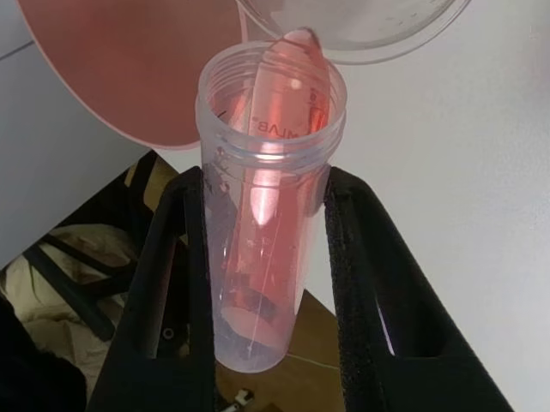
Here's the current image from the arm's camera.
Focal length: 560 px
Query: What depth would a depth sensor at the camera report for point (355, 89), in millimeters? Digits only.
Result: 295
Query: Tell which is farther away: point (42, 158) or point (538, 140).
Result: point (42, 158)
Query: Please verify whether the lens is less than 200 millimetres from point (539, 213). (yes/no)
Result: no
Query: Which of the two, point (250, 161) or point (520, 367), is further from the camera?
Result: point (520, 367)
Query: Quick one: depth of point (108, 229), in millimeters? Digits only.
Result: 1067
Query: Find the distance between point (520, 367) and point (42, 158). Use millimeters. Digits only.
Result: 516
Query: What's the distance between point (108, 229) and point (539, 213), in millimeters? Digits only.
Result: 913
